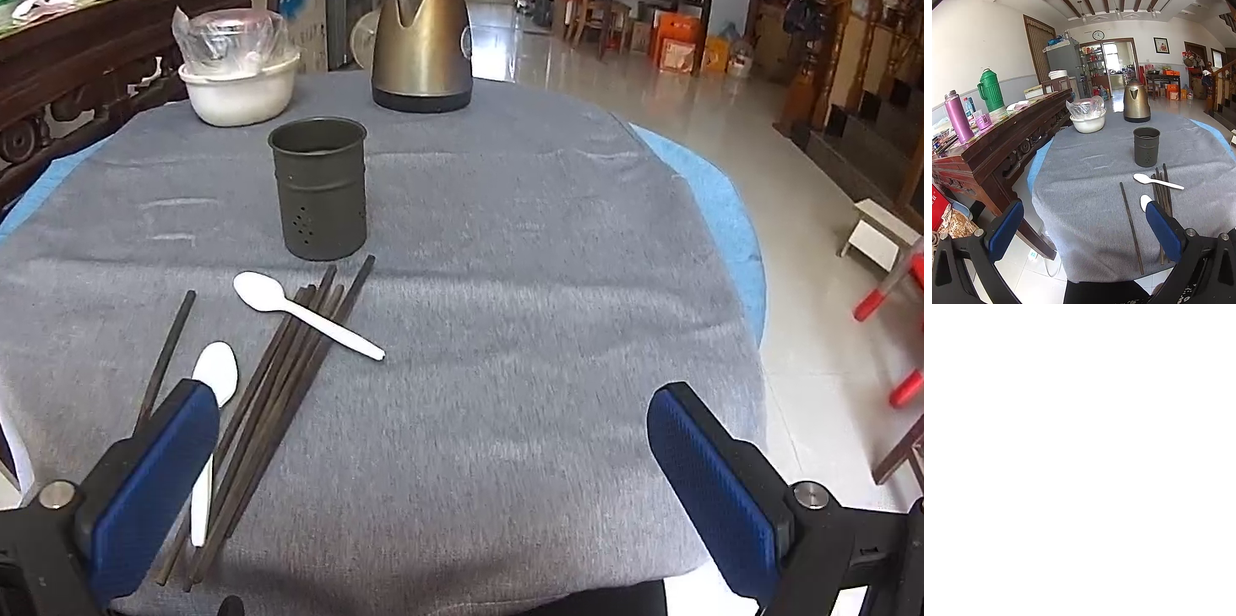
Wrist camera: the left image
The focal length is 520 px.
The dark metal utensil holder seen at column 319, row 187 has a width of 72 millimetres.
The actual length of the dark metal utensil holder seen at column 319, row 187 is close to 124 millimetres.
Of the dark metal utensil holder seen at column 319, row 187 and the brass-coloured kettle seen at column 421, row 42, the one with the larger depth is the brass-coloured kettle.
